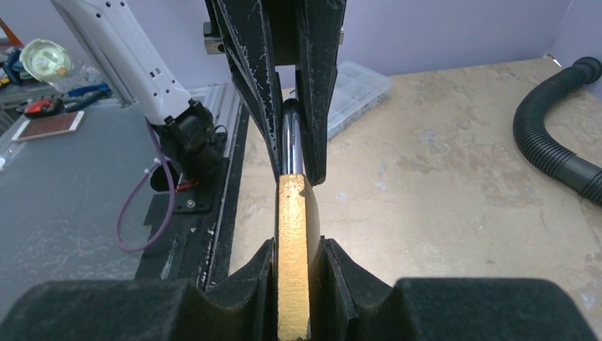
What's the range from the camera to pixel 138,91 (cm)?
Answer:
Depth: 43.2 centimetres.
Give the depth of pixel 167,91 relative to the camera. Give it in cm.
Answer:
Looks like 45.4 centimetres.
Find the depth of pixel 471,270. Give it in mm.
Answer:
About 415 millimetres.
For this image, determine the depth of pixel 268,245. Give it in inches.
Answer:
Looks like 5.0 inches.
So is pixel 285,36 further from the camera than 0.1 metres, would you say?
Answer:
Yes
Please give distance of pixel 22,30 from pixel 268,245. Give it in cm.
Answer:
Roughly 106.4 centimetres.
